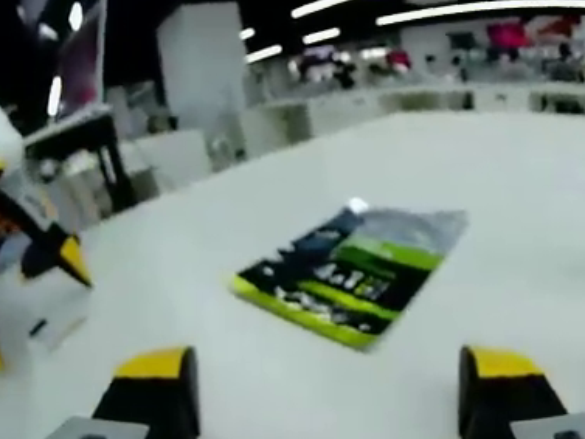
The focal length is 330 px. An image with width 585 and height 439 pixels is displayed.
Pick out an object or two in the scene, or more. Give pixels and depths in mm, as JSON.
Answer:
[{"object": "green-and-black sachet", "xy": [351, 273], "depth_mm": 209}]

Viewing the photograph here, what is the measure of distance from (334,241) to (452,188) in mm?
154

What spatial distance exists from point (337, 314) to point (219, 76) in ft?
13.34

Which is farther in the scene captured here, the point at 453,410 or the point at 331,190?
the point at 331,190

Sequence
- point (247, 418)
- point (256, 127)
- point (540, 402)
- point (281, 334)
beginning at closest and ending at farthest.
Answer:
point (540, 402) → point (247, 418) → point (281, 334) → point (256, 127)

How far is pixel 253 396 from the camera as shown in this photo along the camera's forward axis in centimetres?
13.6

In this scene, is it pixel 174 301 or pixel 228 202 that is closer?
pixel 174 301

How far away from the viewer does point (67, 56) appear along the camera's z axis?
630 millimetres

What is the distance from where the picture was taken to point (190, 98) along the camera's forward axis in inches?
142.04

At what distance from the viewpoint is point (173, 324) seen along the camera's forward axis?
198 mm

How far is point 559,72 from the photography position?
2377 mm

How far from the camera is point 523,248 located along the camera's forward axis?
0.610 feet

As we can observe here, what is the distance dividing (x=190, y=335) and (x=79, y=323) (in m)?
0.11

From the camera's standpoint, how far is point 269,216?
13.54 inches

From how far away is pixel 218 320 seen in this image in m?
0.20

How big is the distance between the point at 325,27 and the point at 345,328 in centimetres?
507.4

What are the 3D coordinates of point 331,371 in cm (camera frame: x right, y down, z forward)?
(1.7, 7.1, 14.2)

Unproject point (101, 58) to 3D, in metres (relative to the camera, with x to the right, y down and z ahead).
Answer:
(-0.388, -0.309, 0.514)
